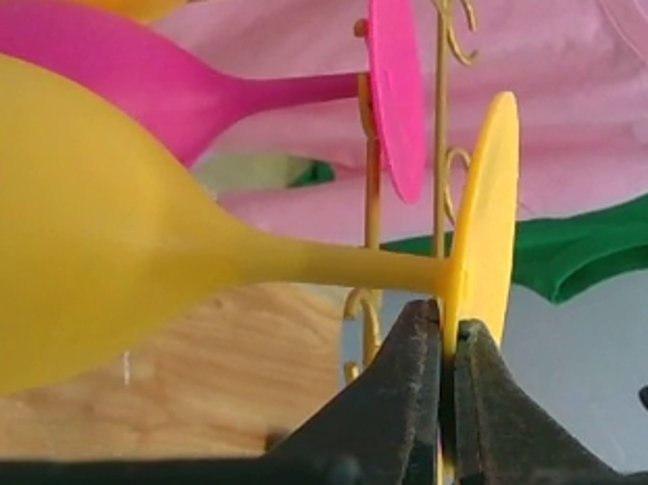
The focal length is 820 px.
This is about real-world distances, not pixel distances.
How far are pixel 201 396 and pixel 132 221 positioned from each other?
0.634 m

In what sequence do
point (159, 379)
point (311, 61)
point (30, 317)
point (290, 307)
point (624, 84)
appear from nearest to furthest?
point (30, 317), point (624, 84), point (311, 61), point (159, 379), point (290, 307)

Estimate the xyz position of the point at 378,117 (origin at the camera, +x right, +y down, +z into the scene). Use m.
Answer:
(0.015, -0.033, 0.216)

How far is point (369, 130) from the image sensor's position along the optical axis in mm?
228

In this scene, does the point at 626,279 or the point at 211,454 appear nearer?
the point at 211,454

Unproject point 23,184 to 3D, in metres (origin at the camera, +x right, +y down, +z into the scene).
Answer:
(-0.040, -0.008, 0.117)

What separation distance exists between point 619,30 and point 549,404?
1.852 ft

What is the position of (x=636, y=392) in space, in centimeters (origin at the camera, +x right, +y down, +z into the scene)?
(34.9, 16.9, 87.3)

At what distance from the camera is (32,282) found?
0.117 metres

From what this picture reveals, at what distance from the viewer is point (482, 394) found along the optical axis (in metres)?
0.100

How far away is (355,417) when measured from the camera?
94 millimetres

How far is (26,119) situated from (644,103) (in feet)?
1.350

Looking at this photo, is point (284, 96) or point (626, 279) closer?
point (284, 96)

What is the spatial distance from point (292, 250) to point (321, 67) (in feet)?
1.314

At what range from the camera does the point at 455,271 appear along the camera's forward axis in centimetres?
12.7

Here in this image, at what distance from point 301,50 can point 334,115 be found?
47 mm

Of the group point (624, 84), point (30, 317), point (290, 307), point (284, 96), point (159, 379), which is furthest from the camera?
point (290, 307)

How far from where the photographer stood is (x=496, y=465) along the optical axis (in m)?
0.078

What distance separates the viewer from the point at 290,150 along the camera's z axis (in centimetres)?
58.0

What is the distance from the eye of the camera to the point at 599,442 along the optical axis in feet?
2.875

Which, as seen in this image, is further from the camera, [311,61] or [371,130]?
[311,61]

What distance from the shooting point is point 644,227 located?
72.2cm

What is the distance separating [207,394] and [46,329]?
637mm
